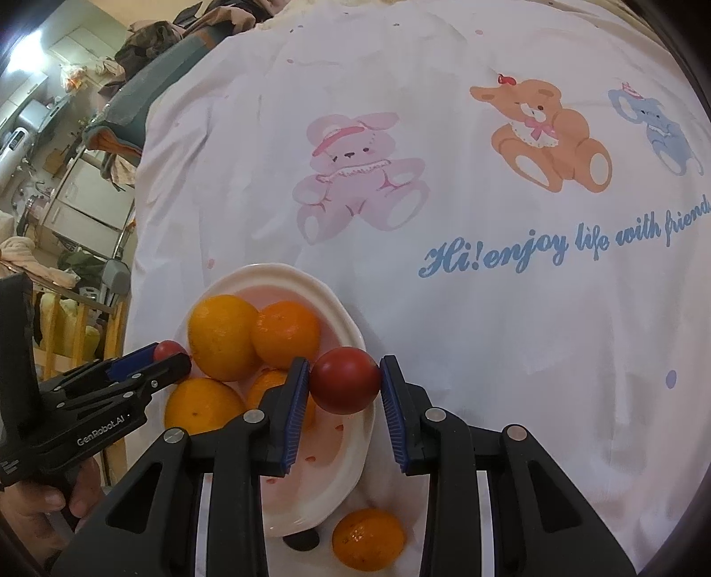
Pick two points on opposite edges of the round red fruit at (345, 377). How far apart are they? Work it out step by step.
Physical size ≈ 3.0 cm
Endpoints: (345, 346), (345, 414)
Size in pixels = 414 − 346 = 68 px
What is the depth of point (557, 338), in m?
0.111
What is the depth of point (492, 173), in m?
0.150
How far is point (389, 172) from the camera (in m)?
0.186
